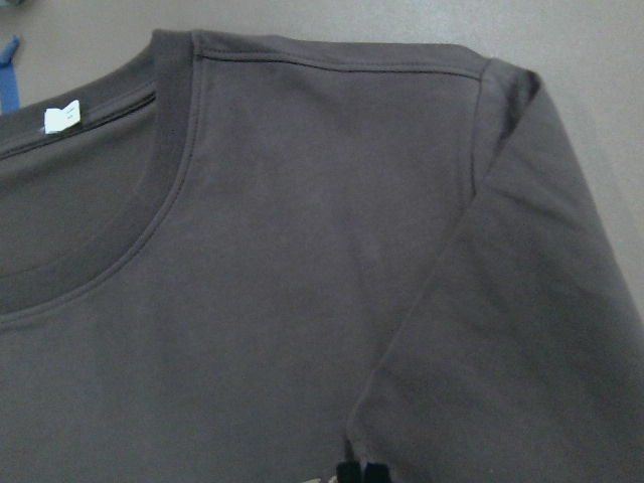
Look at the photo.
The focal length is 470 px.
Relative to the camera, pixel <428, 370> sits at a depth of 18 cm.
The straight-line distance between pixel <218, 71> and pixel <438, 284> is 14 cm.
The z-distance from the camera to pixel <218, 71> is 22 cm.
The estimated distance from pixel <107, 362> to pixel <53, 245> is 6 cm.
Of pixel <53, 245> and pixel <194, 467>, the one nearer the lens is pixel <194, 467>.
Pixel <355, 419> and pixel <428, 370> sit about 3 cm from each other.
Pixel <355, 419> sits 18 cm from the camera.
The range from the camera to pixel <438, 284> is 19 cm.
